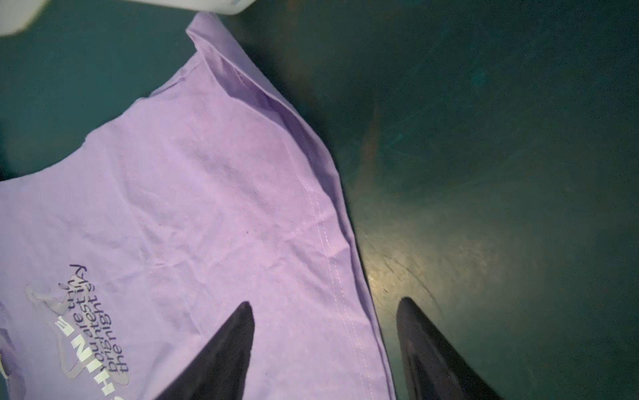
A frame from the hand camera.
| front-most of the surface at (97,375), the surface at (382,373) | The surface at (382,373). |
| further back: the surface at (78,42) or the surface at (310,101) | The surface at (78,42). |
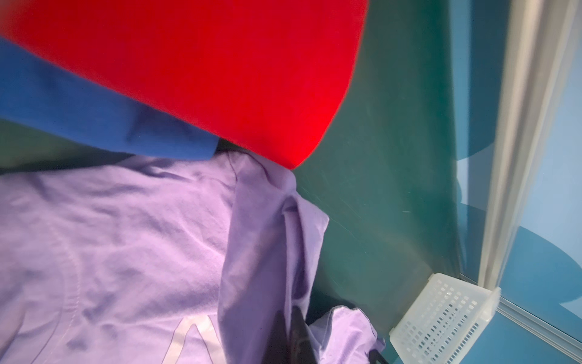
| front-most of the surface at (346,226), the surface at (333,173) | The surface at (333,173). |
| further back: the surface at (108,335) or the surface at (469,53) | The surface at (469,53). |
